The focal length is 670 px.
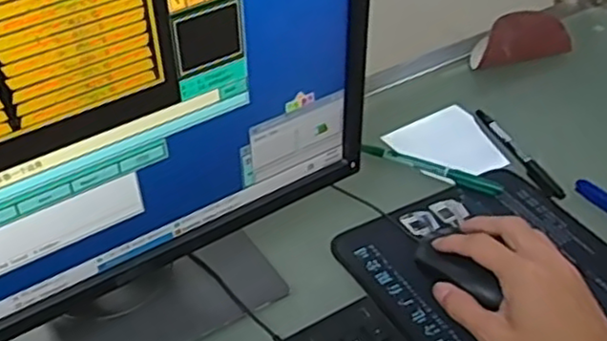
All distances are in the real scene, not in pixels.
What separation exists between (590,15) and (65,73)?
2.427 feet

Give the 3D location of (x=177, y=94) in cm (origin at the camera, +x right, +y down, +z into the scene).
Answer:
(-7.8, -4.6, 40.5)

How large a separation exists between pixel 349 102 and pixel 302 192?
0.251ft

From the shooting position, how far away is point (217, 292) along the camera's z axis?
0.53 metres

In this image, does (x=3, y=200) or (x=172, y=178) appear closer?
(x=3, y=200)

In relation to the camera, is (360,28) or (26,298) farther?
(360,28)

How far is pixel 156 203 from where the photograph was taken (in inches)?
17.14

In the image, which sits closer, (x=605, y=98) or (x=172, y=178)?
(x=172, y=178)

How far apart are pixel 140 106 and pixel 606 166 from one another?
736 mm

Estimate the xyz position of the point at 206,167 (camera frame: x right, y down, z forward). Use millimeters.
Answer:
(-66, -2, 449)

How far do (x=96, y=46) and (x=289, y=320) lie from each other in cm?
26.0

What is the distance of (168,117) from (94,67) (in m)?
0.06

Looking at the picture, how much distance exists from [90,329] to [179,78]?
0.23 meters

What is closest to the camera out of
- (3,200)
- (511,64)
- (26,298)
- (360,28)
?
(3,200)

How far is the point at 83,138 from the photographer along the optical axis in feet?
1.25

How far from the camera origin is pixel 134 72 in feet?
1.25

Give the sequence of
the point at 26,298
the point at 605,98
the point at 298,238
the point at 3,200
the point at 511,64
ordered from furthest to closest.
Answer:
the point at 605,98 > the point at 511,64 > the point at 298,238 > the point at 26,298 > the point at 3,200

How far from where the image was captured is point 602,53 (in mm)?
904

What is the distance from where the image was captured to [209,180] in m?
0.46

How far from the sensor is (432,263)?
0.54 m

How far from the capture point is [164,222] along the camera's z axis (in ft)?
1.47

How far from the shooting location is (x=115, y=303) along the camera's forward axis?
521mm

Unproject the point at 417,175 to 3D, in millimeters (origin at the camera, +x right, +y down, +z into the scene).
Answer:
(108, 6, 658)
